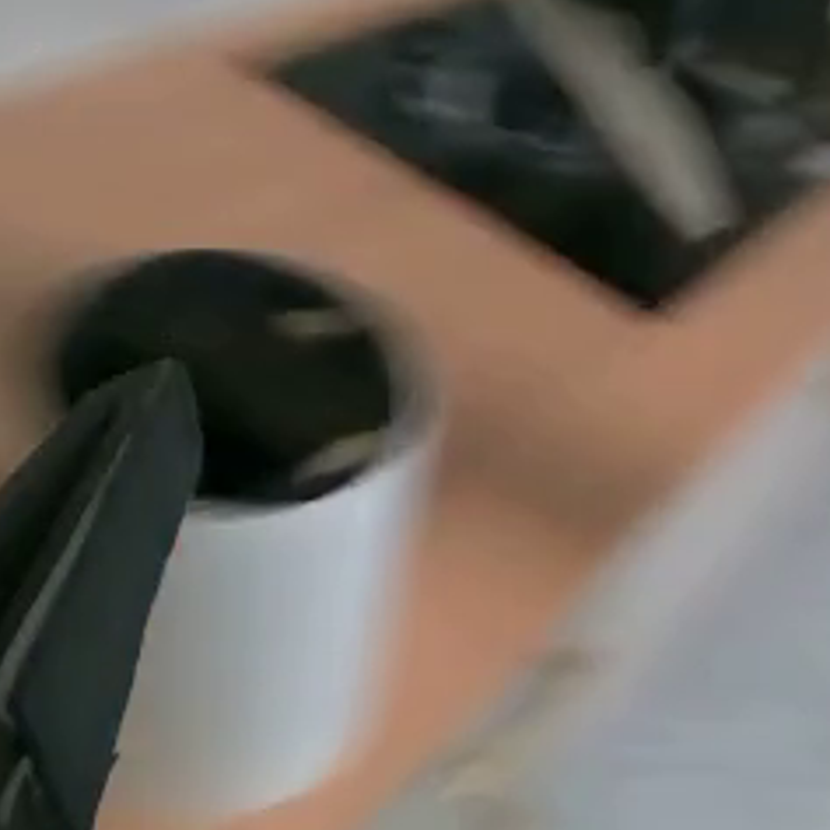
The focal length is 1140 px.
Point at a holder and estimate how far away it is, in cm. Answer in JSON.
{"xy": [250, 558], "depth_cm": 36.2}
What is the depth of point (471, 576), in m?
0.61
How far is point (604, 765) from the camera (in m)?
1.47
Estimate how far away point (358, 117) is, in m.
0.89
